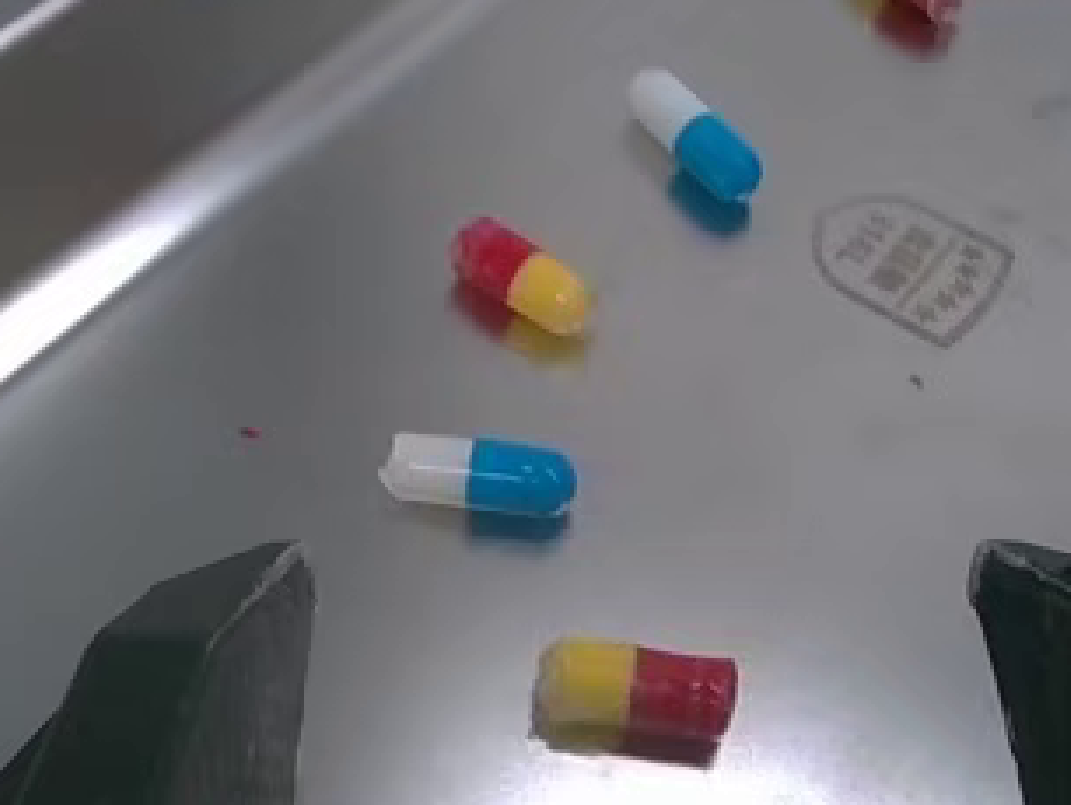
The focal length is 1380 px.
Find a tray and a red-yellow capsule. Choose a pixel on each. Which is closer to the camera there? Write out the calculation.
Tray: pixel (285, 145), depth: about 17.3 cm
Red-yellow capsule: pixel (638, 691), depth: about 12.7 cm
Depths: 12.7 < 17.3
Answer: red-yellow capsule
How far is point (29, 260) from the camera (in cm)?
15.4
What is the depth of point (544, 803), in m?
0.13
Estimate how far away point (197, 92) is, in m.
0.17
